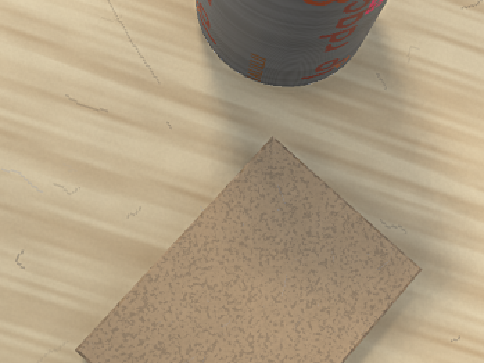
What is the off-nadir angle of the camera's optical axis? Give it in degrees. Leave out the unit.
12
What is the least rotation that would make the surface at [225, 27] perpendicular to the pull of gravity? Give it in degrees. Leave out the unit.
90
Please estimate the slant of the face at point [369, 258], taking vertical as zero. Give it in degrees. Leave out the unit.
90
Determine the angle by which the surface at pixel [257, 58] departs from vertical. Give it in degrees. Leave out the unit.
0
